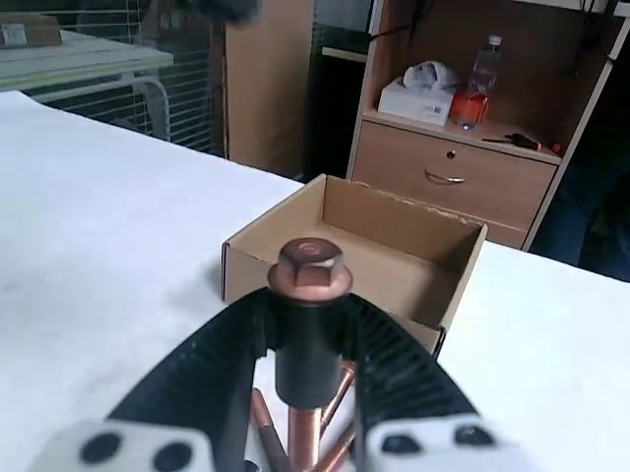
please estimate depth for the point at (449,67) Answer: Approx. 50.3 inches
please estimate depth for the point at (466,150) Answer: Approx. 43.8 inches
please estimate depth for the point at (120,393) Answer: Approx. 9.5 inches
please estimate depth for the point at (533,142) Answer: Approx. 44.2 inches
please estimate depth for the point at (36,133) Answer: Approx. 20.5 inches
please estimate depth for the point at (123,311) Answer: Approx. 11.6 inches
